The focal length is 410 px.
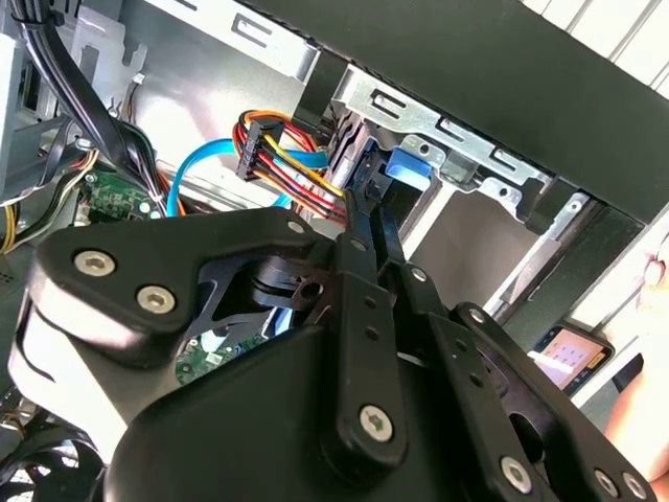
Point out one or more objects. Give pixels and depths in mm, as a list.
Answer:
- blue rail [407,168]: 149 mm

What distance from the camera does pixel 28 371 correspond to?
0.077m

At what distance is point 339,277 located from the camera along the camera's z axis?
0.330ft

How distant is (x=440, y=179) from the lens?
157mm

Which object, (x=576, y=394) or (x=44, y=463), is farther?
(x=576, y=394)

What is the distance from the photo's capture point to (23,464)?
0.321 metres

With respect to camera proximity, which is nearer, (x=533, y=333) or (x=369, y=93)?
(x=369, y=93)

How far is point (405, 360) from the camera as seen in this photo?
9.3 cm

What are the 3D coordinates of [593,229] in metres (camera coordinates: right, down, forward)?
(0.094, -0.007, 0.149)

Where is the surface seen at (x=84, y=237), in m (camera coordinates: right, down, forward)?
(-0.045, -0.002, 0.075)

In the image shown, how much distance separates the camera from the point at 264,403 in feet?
0.220

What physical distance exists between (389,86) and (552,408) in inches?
3.94

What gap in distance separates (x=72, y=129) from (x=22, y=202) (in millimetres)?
135

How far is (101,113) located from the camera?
181mm

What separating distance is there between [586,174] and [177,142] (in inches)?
10.57

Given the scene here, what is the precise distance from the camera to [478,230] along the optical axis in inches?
9.56

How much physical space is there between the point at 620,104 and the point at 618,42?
0.196 meters
